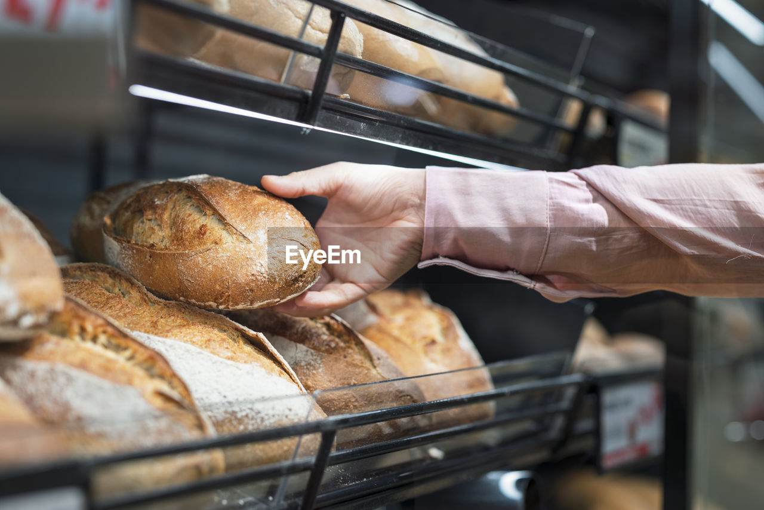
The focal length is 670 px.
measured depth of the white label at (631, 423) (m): 0.680
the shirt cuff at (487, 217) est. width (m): 0.070
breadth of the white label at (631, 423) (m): 0.087
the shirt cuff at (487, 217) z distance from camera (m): 0.482
